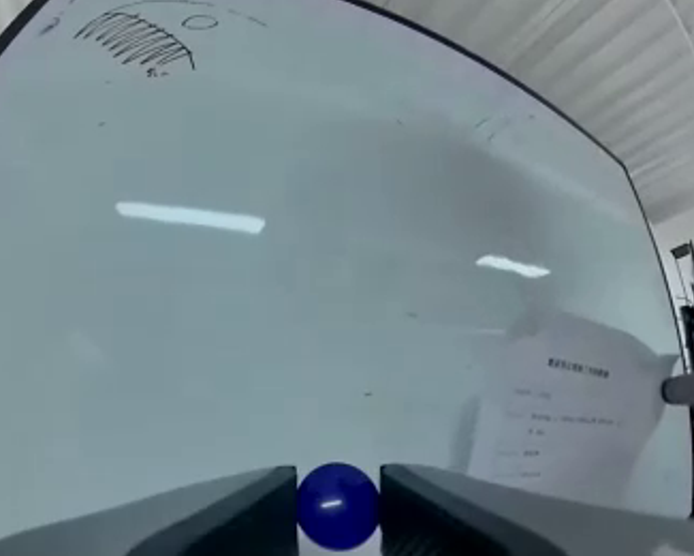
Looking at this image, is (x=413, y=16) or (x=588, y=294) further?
(x=413, y=16)

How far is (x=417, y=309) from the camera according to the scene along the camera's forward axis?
24.6 centimetres

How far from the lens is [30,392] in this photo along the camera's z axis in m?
0.122

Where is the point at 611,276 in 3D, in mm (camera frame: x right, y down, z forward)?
(424, -7, 442)

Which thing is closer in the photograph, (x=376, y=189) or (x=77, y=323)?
(x=77, y=323)

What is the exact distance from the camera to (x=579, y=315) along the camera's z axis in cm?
35.6

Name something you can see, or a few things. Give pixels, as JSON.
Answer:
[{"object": "small blue ball magnet", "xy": [334, 507]}, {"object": "sheet", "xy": [566, 411]}]

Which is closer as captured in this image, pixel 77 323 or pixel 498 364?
pixel 77 323

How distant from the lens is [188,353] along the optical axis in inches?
6.59

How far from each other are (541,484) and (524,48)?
83.98 inches

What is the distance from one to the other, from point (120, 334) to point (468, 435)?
251 millimetres

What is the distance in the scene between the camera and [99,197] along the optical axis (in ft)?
0.567

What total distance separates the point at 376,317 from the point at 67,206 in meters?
0.222

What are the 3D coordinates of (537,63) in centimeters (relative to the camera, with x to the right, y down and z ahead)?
(113.7, -128.2, 160.5)

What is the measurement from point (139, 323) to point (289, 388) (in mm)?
96

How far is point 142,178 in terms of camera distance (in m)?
0.189

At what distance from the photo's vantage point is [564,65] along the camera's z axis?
5.233ft

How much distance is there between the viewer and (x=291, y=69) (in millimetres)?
285
